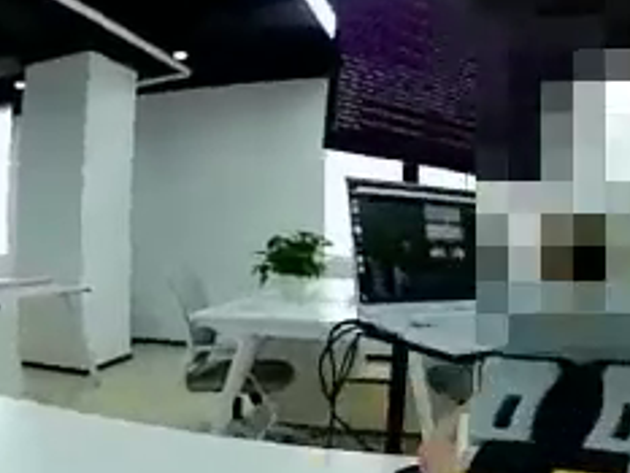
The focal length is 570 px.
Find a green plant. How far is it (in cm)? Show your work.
Position in the image: (290, 255)
Opposite edges: (256, 261), (323, 252)
Size in pixels = √((323 − 256)² + (261 − 252)²) = 68 px
Real size ≈ 34.2 cm
Depth = focal length × real size / size in pixels = 570 × 34.2 / 68 = 286.7 cm
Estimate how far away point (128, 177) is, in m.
4.49
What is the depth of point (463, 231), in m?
1.09
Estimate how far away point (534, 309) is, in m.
0.20
